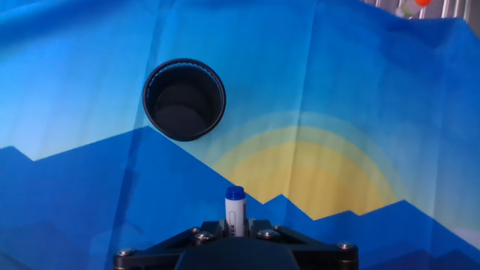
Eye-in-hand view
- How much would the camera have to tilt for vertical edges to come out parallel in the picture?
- 79 deg
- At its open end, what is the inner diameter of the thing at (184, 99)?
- 8 cm
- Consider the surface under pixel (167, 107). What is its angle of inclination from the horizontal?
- 1 deg
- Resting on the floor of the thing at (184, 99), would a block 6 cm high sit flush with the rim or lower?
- yes
